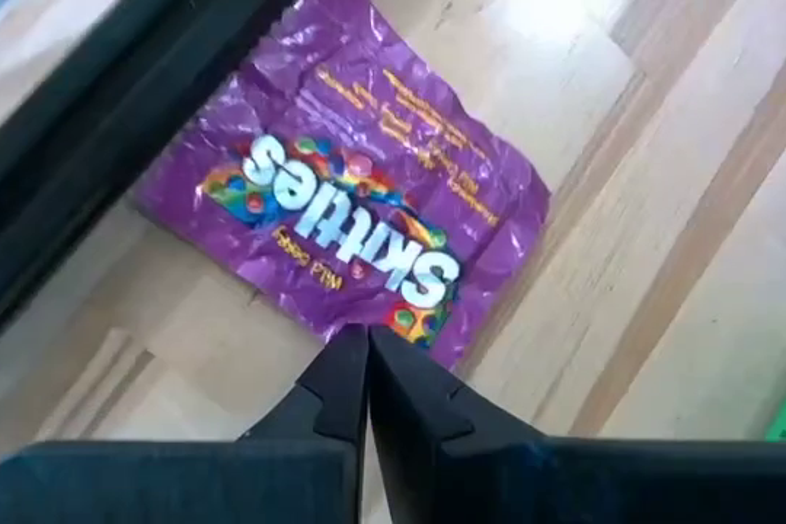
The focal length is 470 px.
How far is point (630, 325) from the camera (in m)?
0.133
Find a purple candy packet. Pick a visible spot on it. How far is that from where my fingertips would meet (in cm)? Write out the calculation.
Where the fingertips would meet: pixel (371, 348), depth ≈ 11.0 cm
Purple candy packet: pixel (332, 179), depth ≈ 11.0 cm
Forward = object depth - fingertip depth = 11.0 - 11.0 = 0.0 cm
Right of the fingertips ≈ -0.9 cm
Down from the fingertips ≈ -3.9 cm
Straight-line distance = √(forward² + right² + down²) = √(0.0² + (-0.9)² + (-3.9)²) = 4.0 cm
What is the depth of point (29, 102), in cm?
8.8
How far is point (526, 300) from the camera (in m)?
0.125
